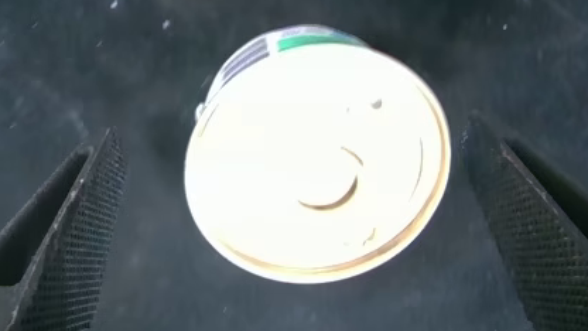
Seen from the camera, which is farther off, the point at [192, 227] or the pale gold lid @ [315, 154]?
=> point at [192, 227]
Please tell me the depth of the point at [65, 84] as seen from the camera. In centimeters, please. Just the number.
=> 12.7
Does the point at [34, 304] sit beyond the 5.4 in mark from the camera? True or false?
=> false
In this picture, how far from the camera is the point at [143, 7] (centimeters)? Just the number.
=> 12.1
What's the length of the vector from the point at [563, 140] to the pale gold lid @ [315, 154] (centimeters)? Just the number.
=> 9.8
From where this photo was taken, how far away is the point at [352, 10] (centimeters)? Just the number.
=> 13.1
